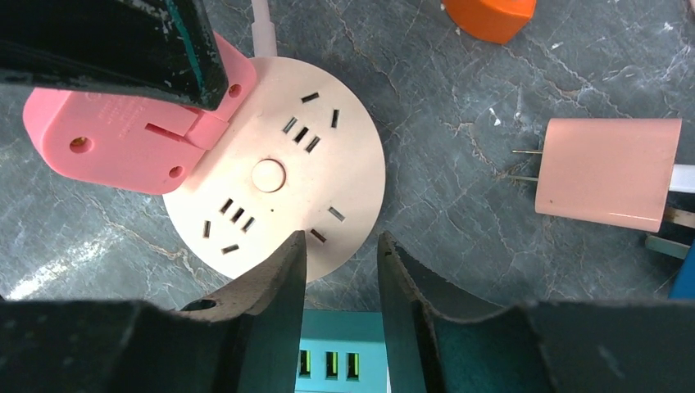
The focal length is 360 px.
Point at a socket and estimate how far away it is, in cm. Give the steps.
Position in the image: (288, 176)
Edges: (228, 275), (347, 88)
Span in pixels = √((347 − 228)² + (275 − 88)²) = 222 px
Actual span ≈ 9.7 cm
Depth = focal length × actual span / span in pixels = 360 × 9.7 / 222 = 15.7 cm
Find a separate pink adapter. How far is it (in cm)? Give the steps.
Position in the image: (126, 142)
Edges: (44, 157), (245, 96)
Span in pixels = √((245 − 44)² + (157 − 96)²) = 210 px
Actual span ≈ 6.7 cm
Depth = focal length × actual span / span in pixels = 360 × 6.7 / 210 = 11.5 cm
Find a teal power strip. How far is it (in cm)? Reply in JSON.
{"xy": [341, 364], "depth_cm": 15.6}
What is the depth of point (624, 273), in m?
0.171
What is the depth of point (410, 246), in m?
0.180
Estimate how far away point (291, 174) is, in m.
0.152
